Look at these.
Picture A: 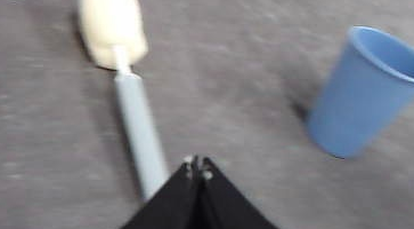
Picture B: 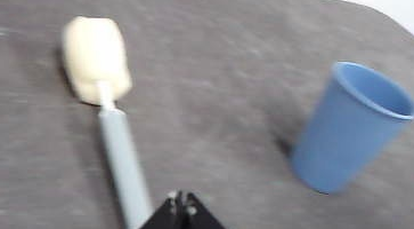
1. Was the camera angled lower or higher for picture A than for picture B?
lower
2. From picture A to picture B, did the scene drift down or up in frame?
down
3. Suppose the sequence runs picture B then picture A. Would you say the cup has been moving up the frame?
yes
